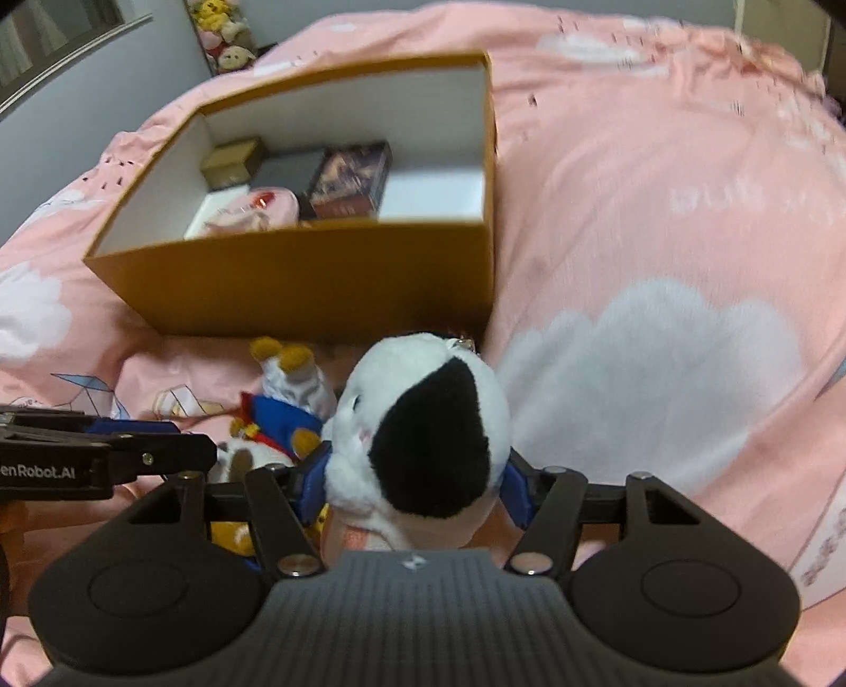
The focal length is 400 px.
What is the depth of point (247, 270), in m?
0.207
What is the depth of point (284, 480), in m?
0.096
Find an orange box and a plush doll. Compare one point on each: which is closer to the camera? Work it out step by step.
Orange box: pixel (412, 268), depth ≈ 18.8 cm
Plush doll: pixel (418, 433), depth ≈ 10.8 cm
Depths: 10.8 < 18.8
Closer to the camera: plush doll
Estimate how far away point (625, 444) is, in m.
0.122
